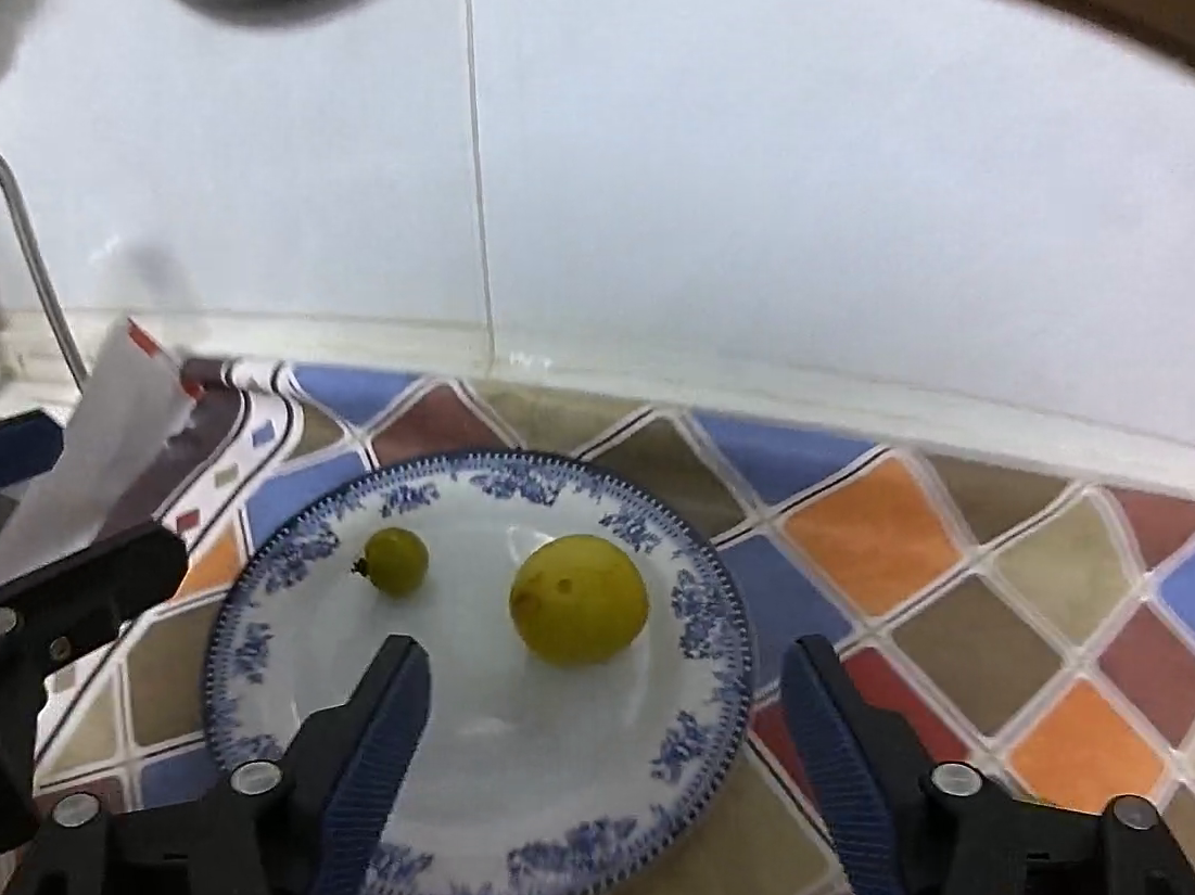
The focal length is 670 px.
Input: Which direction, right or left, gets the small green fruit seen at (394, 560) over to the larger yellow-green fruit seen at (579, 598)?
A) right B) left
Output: A
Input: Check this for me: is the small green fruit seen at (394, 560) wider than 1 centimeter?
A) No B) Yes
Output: B
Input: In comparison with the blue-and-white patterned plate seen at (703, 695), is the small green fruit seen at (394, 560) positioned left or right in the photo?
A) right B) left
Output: B
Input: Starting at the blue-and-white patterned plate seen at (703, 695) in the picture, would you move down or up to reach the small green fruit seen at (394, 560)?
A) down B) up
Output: B
